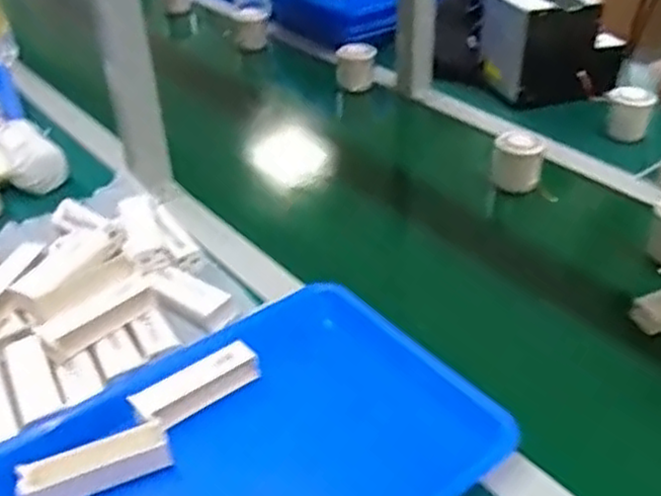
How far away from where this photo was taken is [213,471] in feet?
1.875

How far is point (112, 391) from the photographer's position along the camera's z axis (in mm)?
583

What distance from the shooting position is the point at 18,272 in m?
0.681

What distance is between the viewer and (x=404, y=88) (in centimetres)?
107.2

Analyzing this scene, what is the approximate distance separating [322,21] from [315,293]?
0.716 metres

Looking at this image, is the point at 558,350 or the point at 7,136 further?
the point at 7,136

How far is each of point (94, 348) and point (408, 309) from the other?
735 millimetres

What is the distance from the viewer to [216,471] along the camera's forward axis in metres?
0.572

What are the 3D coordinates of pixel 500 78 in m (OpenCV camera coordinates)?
(0.252, -0.251, 1.048)

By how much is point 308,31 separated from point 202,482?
0.887 metres

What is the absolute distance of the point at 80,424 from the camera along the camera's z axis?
0.563 meters

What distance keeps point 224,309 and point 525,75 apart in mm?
588

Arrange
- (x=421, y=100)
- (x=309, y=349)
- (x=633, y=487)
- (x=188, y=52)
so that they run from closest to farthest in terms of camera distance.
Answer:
(x=309, y=349) < (x=633, y=487) < (x=421, y=100) < (x=188, y=52)

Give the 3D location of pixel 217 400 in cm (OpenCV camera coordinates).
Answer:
(-9.3, 12.6, 59.8)

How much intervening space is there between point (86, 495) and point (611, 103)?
30.93 inches

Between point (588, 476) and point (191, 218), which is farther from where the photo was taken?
point (191, 218)

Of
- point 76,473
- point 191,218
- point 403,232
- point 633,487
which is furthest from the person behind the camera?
point 403,232

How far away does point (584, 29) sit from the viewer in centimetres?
101.6

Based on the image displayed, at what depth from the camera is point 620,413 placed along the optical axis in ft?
2.531

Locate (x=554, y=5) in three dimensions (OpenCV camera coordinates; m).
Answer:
(0.310, -0.337, 0.978)

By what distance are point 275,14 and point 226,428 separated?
2.951 ft

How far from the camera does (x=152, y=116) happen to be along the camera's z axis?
0.850m
